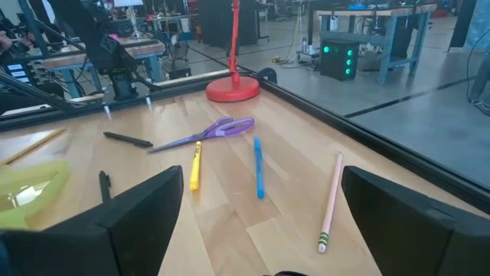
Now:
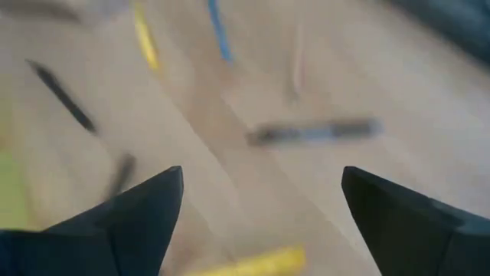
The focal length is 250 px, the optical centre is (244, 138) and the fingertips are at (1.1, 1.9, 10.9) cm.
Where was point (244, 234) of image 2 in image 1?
out of view
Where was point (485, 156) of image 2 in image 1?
out of view
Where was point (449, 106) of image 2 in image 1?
out of view
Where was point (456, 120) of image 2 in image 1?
out of view
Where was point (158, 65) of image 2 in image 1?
[196, 189]
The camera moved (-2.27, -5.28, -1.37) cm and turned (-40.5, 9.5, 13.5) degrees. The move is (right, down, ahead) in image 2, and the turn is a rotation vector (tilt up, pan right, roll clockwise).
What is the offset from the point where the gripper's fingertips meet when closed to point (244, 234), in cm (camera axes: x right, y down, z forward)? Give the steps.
Same point in image 1: out of view, so can't triangulate
Depth by eye ≈ 23.8 cm
Right of the camera = (x - centre x) × depth / focal length = (244 - 244) × 23.8 / 250 = 0.0 cm
Down from the camera = (y - centre y) × depth / focal length = (234 - 138) × 23.8 / 250 = 9.1 cm
Offset = (right, down, depth) - fingertips = (0.0, 9.1, 23.8) - (1.1, 1.9, 10.9) = (-1.1, 7.2, 12.9) cm
Between the fingers? no
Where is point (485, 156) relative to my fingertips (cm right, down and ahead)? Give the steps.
Same point in image 1: out of view, so can't triangulate
Depth by eye ≈ 24.2 cm
Right of the camera ≈ 23.6 cm
Down from the camera ≈ 1.7 cm
Offset = (right, down, depth) - fingertips = (23.6, 1.7, 24.2) - (1.1, 1.9, 10.9) = (22.5, -0.2, 13.3) cm
Between the fingers? no
